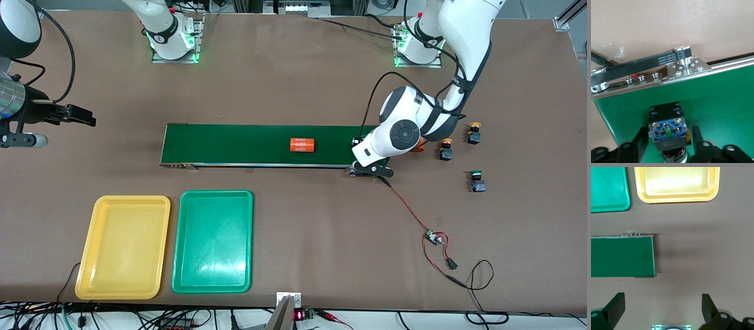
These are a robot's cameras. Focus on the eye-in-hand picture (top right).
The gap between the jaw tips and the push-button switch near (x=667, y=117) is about 0.046 m.
